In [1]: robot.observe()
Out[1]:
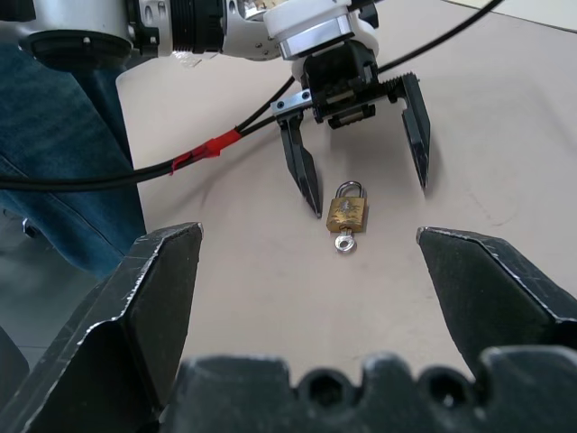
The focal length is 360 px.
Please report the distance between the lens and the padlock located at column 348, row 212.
9 inches
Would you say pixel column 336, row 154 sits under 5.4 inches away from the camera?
no
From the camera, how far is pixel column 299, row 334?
8 inches
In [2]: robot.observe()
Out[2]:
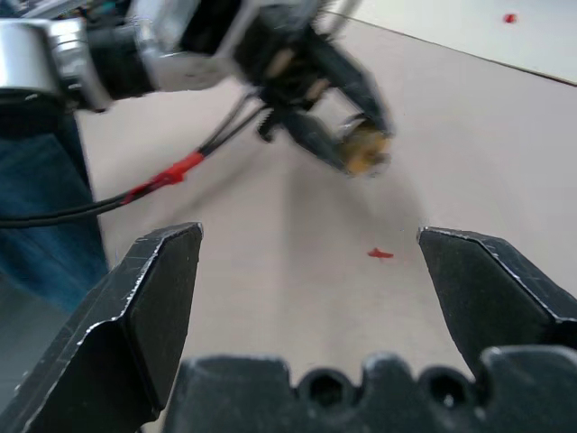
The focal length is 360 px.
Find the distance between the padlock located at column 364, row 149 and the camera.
7 inches
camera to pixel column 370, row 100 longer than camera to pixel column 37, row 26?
no
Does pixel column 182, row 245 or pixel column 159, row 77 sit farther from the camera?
pixel column 159, row 77
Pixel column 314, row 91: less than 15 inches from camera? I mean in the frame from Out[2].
yes
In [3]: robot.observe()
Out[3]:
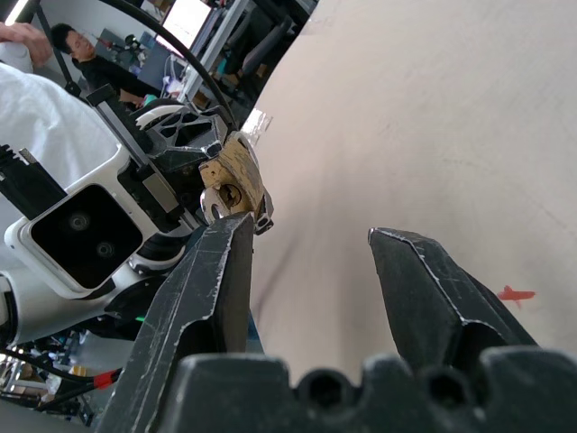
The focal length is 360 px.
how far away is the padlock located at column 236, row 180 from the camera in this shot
6 inches
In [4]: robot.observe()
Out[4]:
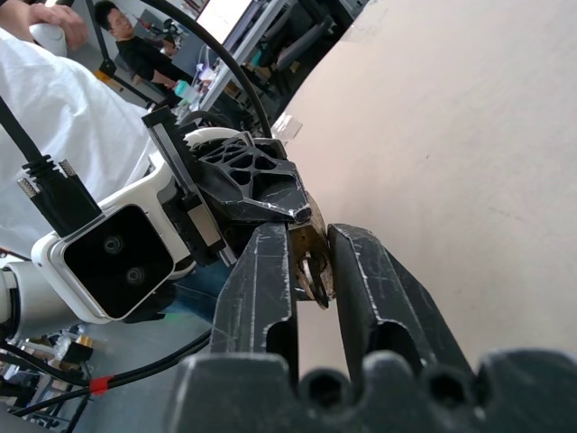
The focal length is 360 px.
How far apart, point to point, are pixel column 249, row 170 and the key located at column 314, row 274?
2 inches
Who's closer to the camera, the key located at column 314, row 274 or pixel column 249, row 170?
the key located at column 314, row 274
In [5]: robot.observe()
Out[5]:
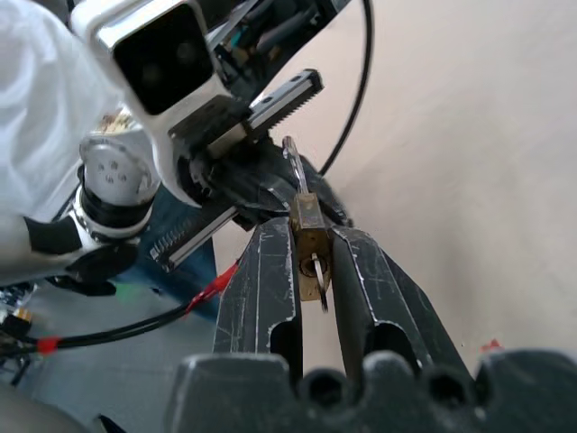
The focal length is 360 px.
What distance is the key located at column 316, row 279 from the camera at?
4 inches
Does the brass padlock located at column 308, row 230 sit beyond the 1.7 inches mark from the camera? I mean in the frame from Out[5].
yes
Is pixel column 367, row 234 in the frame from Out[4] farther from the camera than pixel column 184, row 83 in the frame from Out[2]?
no
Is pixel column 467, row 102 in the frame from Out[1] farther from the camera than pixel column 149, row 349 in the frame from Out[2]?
yes
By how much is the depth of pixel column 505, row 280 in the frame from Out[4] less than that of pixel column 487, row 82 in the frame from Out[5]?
3 inches
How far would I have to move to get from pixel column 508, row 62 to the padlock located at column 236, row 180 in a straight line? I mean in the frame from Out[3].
7 inches
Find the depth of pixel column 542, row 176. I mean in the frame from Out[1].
8 inches
